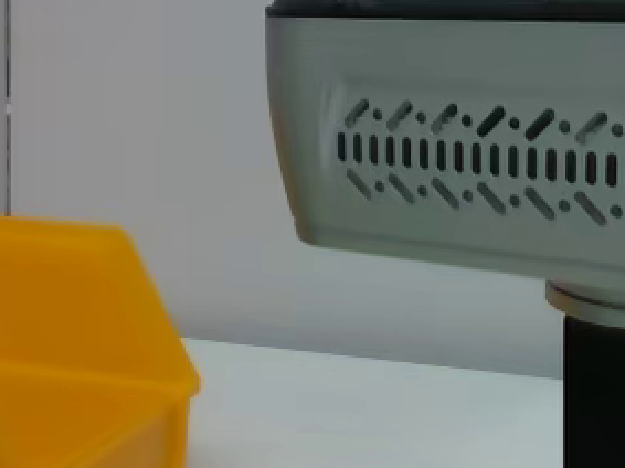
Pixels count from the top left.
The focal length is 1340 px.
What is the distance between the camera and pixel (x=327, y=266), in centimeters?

84.3 centimeters.

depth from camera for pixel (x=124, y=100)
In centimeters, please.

85.1 centimeters.

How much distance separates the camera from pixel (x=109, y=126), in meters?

0.856 meters.

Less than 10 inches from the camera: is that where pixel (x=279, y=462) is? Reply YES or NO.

NO.

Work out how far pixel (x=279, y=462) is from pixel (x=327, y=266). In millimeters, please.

233 millimeters.

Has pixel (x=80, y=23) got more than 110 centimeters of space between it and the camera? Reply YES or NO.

NO.

